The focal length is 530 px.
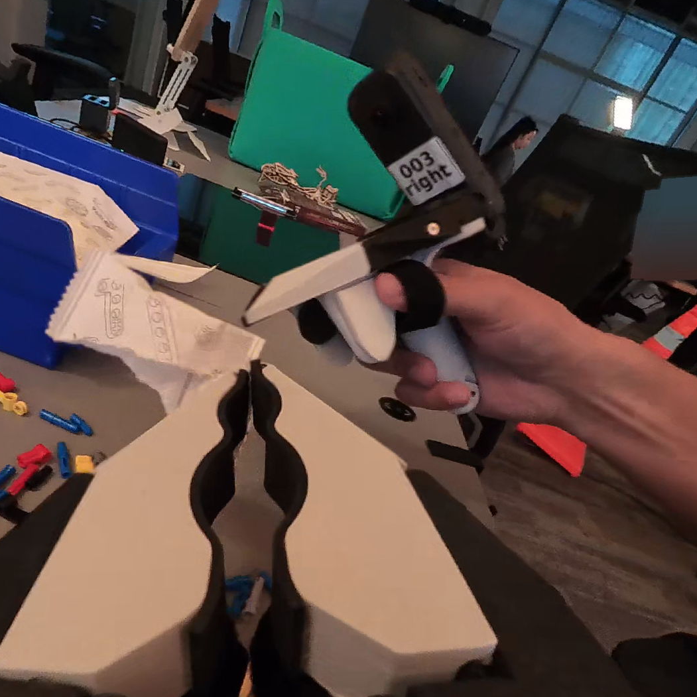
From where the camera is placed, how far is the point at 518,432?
7.984 ft

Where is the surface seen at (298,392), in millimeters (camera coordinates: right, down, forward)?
(-12, 10, 118)

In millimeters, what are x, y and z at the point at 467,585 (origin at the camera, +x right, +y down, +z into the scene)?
(16, 34, 75)

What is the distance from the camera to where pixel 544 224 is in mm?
1188

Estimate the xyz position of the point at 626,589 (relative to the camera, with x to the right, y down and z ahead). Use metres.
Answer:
(0.812, 0.738, 1.687)

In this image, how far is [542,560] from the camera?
1.625 metres

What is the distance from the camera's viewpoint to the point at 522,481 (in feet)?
6.657

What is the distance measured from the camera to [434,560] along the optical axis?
7.8cm

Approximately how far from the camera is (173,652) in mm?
60

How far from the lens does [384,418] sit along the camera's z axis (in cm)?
45.8

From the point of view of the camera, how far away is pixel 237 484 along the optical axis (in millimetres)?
305

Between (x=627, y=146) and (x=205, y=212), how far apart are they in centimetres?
79.2

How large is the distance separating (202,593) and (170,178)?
1.499 feet

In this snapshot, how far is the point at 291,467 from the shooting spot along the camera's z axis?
0.321 ft
